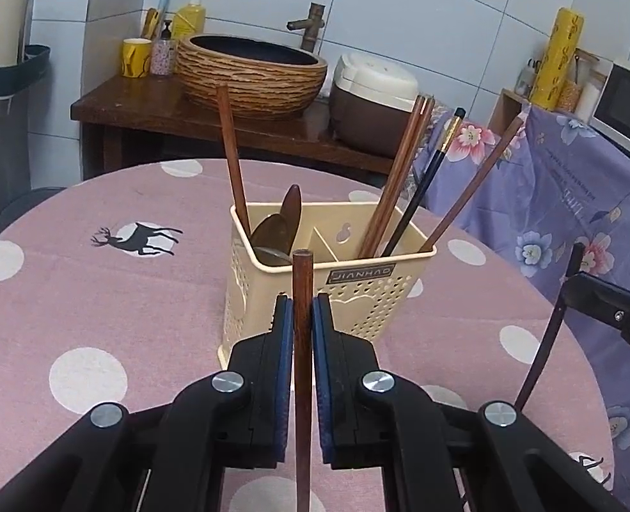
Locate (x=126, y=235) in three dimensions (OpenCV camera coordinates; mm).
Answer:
(-227, -20, 435)

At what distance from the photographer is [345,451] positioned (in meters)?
0.067

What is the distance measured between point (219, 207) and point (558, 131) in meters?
0.998

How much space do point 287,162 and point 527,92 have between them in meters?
0.932

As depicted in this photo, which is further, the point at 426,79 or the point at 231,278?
the point at 426,79

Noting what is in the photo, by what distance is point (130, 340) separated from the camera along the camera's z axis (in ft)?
1.076

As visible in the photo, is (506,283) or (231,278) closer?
(231,278)

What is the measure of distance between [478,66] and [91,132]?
1.250 m

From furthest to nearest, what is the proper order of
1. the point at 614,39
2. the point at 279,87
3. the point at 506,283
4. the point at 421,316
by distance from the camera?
the point at 614,39 → the point at 279,87 → the point at 506,283 → the point at 421,316

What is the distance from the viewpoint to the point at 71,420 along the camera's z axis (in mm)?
246

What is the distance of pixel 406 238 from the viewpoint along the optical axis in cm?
31.2

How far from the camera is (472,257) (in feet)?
1.963

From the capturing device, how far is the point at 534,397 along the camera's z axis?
1.260ft

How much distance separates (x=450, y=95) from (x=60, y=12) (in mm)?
1235

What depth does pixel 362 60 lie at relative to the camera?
808mm

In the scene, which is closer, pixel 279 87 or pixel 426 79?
pixel 279 87

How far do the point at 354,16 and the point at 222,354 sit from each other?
3.650 feet

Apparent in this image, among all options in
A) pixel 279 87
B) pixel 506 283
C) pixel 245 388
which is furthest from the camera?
pixel 279 87

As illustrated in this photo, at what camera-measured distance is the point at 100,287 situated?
0.363m

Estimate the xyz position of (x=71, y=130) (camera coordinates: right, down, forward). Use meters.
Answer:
(-0.603, -0.294, 0.799)

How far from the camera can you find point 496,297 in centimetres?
52.6

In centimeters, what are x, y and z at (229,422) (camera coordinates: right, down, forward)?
(-1.6, 3.2, 7.0)

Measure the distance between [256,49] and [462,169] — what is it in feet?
2.220
